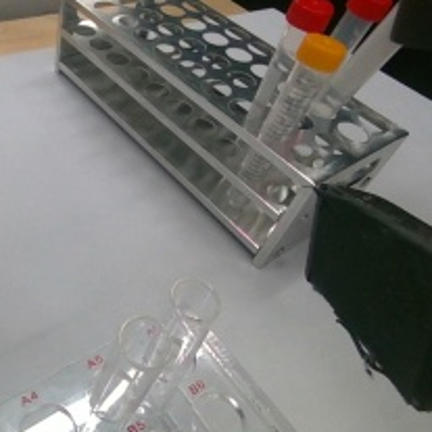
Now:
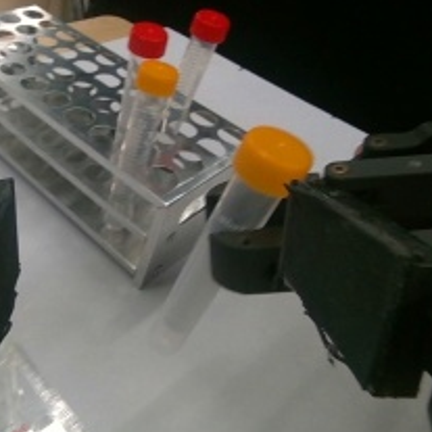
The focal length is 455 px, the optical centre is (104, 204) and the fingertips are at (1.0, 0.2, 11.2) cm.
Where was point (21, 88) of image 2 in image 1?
[153, 55]
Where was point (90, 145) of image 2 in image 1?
[230, 116]
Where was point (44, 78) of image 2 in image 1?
[176, 47]
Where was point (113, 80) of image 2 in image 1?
[245, 55]
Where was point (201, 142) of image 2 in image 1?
[340, 126]
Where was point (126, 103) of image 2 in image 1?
[271, 77]
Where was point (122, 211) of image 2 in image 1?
[251, 187]
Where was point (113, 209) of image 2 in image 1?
[243, 185]
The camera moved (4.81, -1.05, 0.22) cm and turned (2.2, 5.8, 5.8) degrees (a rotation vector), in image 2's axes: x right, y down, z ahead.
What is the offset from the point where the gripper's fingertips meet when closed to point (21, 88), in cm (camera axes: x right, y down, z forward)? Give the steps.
Match in image 1: (153, 55)
Lens distortion: small
Without the rotation = (153, 55) rotated by (-2.2, -5.8, -5.8) degrees = (92, 73)
Parallax in x = 92 - 21 = 71 px
Pixels from centre = 92 - 104 = -12 px
Depth = (focal length * move right - pixels from centre * move ahead) / parallax = (455 * 4.81 - (-12) * 0.22) / 71 = (2188.55 - (-2.64)) / 71 = 2191.19 / 71 = 30.9 cm
Right of the camera = (x - centre x) * depth / focal length = (21 - 104) * 30.9 / 455 = -5.6 cm
Down from the camera = (y - centre y) * depth / focal length = (88 - 204) * 30.9 / 455 = -7.9 cm
Offset = (right, down, depth) - fingertips = (-5.6, -7.9, 30.9) - (1.0, 0.2, 11.2) = (-6.6, -8.1, 19.7) cm
Between the fingers? no
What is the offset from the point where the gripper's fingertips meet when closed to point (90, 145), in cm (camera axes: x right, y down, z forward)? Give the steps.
Match in image 1: (230, 116)
Lens distortion: small
Without the rotation = (230, 116) rotated by (-2.2, -5.8, -5.8) degrees = (173, 126)
Parallax in x = 173 - 90 = 83 px
Pixels from centre = 173 - 104 = 69 px
Depth = (focal length * move right - pixels from centre * move ahead) / parallax = (455 * 4.81 - 69 * 0.22) / 83 = (2188.55 - 15.18) / 83 = 2173.37 / 83 = 26.2 cm
Right of the camera = (x - centre x) * depth / focal length = (90 - 104) * 26.2 / 455 = -0.8 cm
Down from the camera = (y - centre y) * depth / focal length = (145 - 204) * 26.2 / 455 = -3.4 cm
Offset = (right, down, depth) - fingertips = (-0.8, -3.4, 26.2) - (1.0, 0.2, 11.2) = (-1.8, -3.6, 15.0) cm
Between the fingers? no
